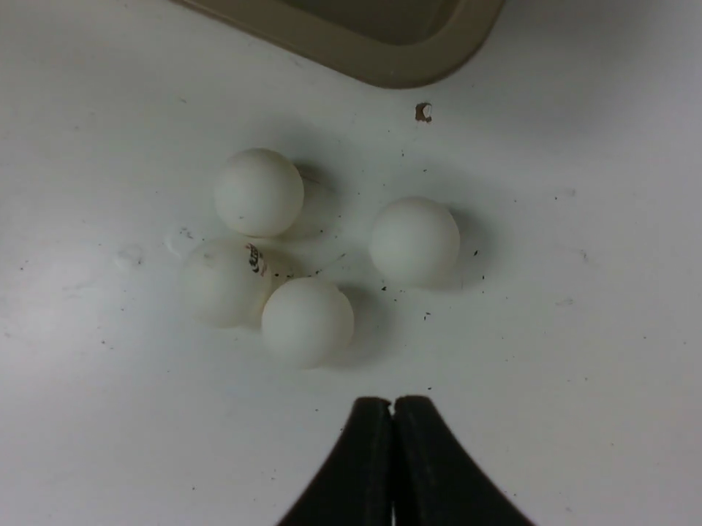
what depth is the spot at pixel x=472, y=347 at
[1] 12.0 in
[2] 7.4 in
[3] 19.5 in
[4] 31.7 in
1

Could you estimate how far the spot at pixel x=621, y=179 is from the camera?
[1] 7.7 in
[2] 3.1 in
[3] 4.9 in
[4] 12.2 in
4

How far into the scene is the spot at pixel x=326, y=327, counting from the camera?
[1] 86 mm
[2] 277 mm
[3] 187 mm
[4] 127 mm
2

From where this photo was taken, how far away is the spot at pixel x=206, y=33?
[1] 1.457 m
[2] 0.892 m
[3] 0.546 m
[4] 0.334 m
4

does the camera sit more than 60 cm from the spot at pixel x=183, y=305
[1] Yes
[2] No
2

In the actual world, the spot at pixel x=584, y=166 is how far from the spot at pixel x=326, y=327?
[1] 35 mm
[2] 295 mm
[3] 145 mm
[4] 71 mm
3

